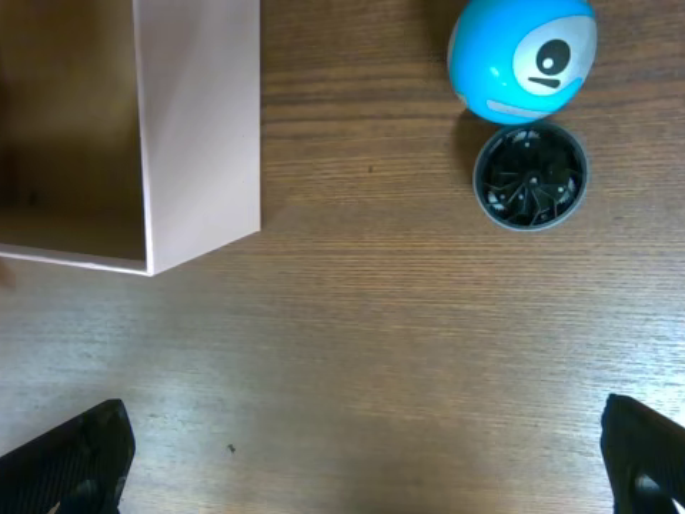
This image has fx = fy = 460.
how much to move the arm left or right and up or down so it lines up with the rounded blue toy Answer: Right: 63mm; up: 68mm
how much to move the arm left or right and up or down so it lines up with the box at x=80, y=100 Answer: Left: 177mm; up: 39mm
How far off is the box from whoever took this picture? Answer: Roughly 295mm
